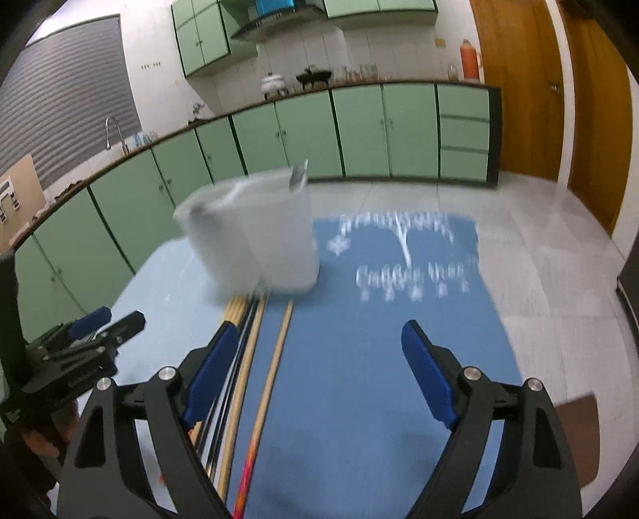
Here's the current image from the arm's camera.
Question: How much greater is the camera distance to the point at (502,197) than to the point at (405,441)?
Answer: 121.2 cm.

Question: How much greater is the camera distance to the point at (244,346) than to the point at (432,353)?
Answer: 15.0 cm.

Question: How much greater is the camera distance to the point at (305,107) than to the point at (296,369)?
Answer: 134.7 cm.

Question: From this vantage point, how far off is the point at (321,77)?
Answer: 155.2 cm.

Question: Based on this photo, what's the distance between the point at (296,369) and the point at (405,441)?
Answer: 11.5 cm.

Question: Between the point at (244,346) and the point at (502,197), how far is it?
Answer: 184.9 cm.

